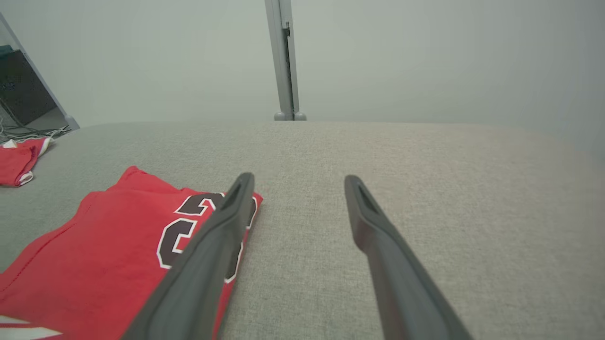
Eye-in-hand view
From where the picture was taken, point (401, 221) is about 23.5 cm away.
Looking through the camera, point (320, 66) is about 65.8 cm away.
Point (163, 45) lies at roughly 70.2 cm from the camera.
Between point (355, 15) and point (231, 73), the greater distance from the camera belongs to point (231, 73).
From the viewpoint of this photo, point (132, 126) is 51.4 cm away.
